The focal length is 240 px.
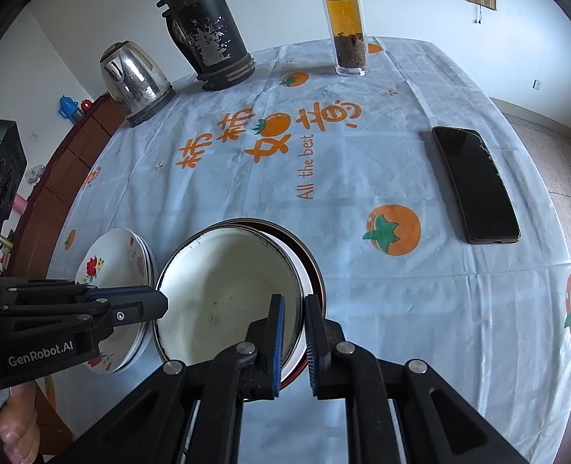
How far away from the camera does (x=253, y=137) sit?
1.032 ft

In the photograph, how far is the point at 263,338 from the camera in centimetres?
8.6

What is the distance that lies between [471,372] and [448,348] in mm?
35

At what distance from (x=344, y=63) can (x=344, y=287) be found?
1.265 ft

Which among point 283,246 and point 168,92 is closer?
point 283,246

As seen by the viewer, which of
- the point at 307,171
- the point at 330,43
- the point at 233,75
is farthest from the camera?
the point at 330,43

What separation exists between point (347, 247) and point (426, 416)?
17.2 cm

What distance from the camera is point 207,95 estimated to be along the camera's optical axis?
0.44 metres

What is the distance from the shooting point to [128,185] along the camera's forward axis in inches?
14.34

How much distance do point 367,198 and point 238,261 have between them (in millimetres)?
141

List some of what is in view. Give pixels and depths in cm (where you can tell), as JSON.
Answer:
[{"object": "black thermos", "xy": [211, 40]}, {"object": "steel kettle", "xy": [134, 83], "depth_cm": 42.5}, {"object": "table", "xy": [404, 302], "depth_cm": 17.1}, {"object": "black phone", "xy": [475, 191], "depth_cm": 18.9}, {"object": "white enamel bowl", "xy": [219, 295], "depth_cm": 17.7}, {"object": "dark red bowl", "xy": [314, 268], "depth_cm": 13.8}]

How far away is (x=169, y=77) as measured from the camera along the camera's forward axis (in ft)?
2.01

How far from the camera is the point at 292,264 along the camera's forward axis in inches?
5.18

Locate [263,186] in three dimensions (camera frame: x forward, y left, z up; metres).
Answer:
(0.267, 0.025, 0.052)

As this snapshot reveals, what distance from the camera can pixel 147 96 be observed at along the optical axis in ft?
1.54

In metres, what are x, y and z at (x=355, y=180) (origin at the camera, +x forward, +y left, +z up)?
(0.238, -0.074, 0.054)

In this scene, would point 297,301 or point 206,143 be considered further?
point 206,143

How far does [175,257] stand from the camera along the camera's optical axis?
0.16 metres
